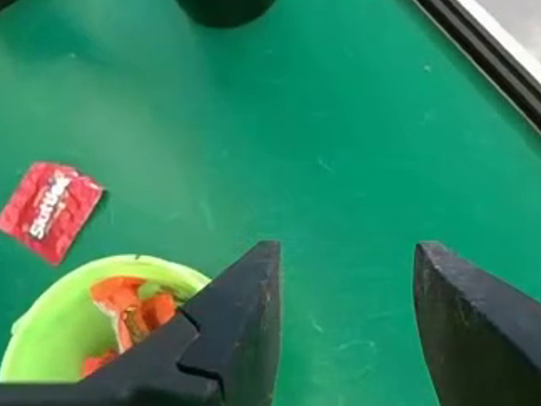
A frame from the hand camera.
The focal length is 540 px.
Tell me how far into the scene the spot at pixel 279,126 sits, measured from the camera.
49 centimetres
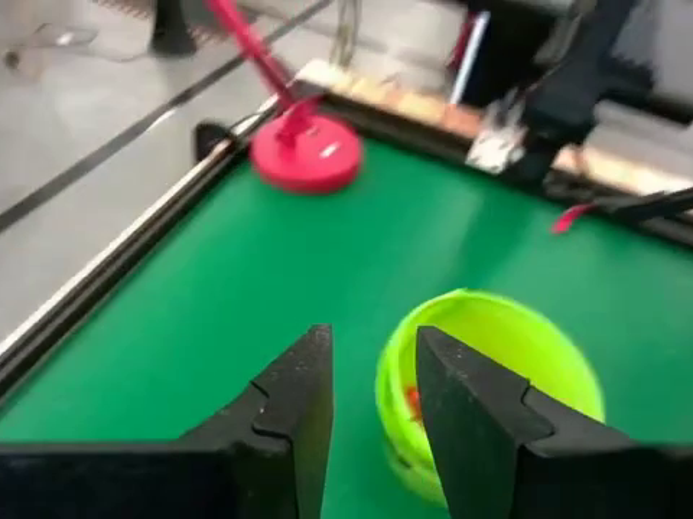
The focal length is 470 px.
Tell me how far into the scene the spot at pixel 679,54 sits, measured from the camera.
96 centimetres
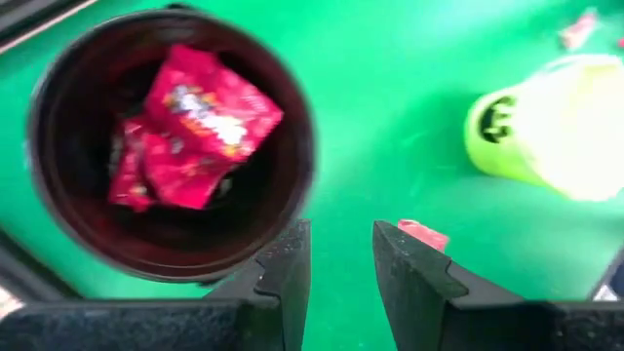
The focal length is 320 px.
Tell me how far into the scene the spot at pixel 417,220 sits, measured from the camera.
38 centimetres
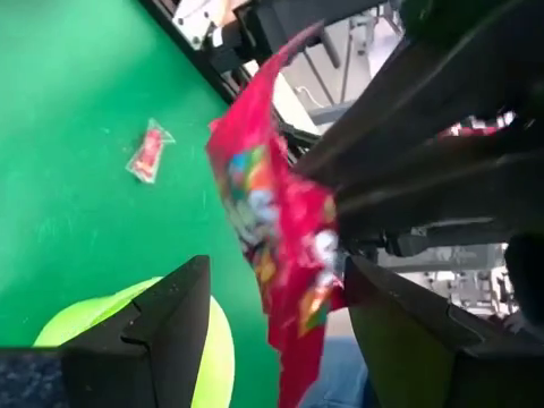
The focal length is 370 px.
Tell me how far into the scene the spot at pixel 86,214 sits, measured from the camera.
34 centimetres
